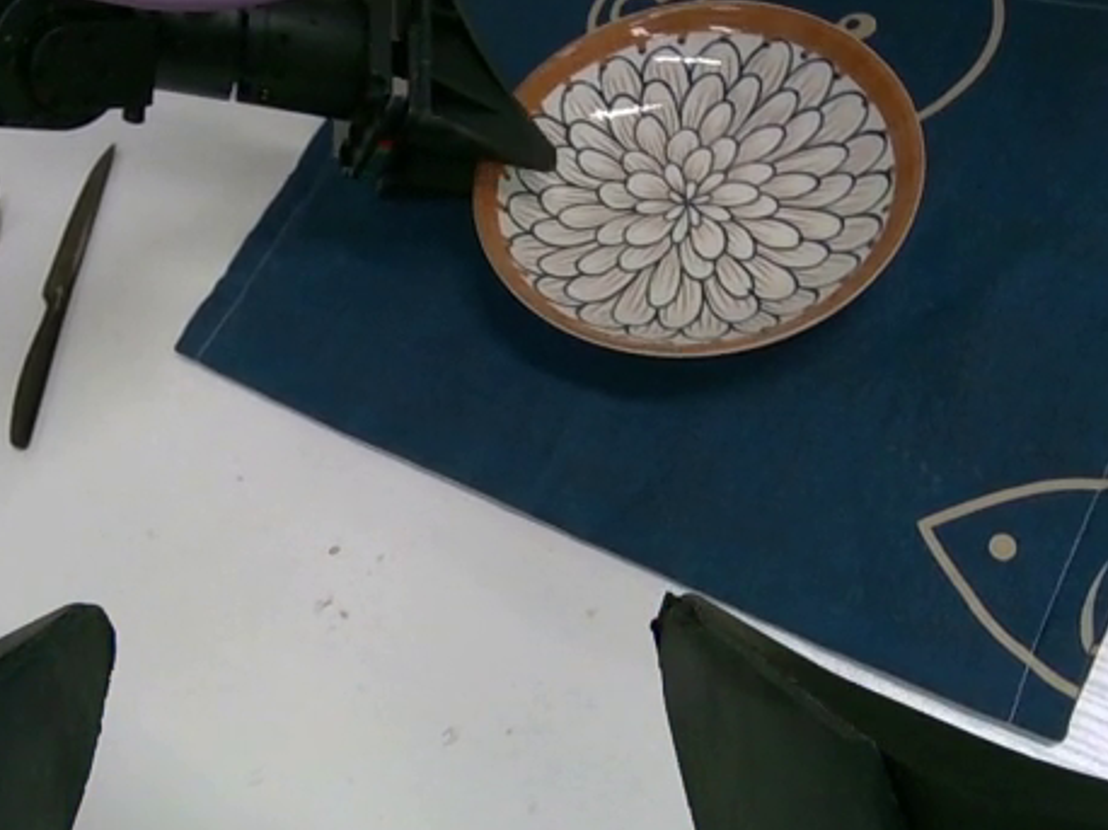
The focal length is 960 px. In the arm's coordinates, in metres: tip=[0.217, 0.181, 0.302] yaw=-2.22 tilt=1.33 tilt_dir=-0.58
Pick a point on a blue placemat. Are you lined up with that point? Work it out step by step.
Blue placemat: at (799, 465)
Where the gripper would land, going straight down: (596, 824)
Offset right in the image ≈ 0.102 m
Offset up in the image ≈ 0.145 m
Image right, in the arm's axes = (cos(yaw), sin(yaw)) = (cos(-2.22), sin(-2.22)) = (-0.605, -0.797)
Image up, in the arm's axes = (-sin(yaw), cos(yaw)) = (0.797, -0.605)
Move = offset right * image right + offset up * image up = 0.102 * (-0.605, -0.797) + 0.145 * (0.797, -0.605) = (0.054, -0.169) m
Target = tip + move = (0.217, 0.181) + (0.054, -0.169) = (0.271, 0.012) m
Length of the move = sqrt(0.054^2 + (-0.169)^2) = 0.177 m
Lined up (within 0.02 m)? 0.177 >= 0.02, so no
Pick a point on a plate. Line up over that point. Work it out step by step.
Plate: at (697, 175)
Where the gripper would land, going straight down: (596, 824)
Offset right in the image ≈ 0.081 m
Offset up in the image ≈ 0.305 m
Image right, in the arm's axes = (cos(yaw), sin(yaw)) = (cos(-2.22), sin(-2.22)) = (-0.605, -0.797)
Image up, in the arm's axes = (-sin(yaw), cos(yaw)) = (0.797, -0.605)
Move = offset right * image right + offset up * image up = 0.081 * (-0.605, -0.797) + 0.305 * (0.797, -0.605) = (0.194, -0.249) m
Target = tip + move = (0.217, 0.181) + (0.194, -0.249) = (0.411, -0.068) m
Length of the move = sqrt(0.194^2 + (-0.249)^2) = 0.316 m
Lined up before the move (within 0.02 m)? 0.316 >= 0.02, so no
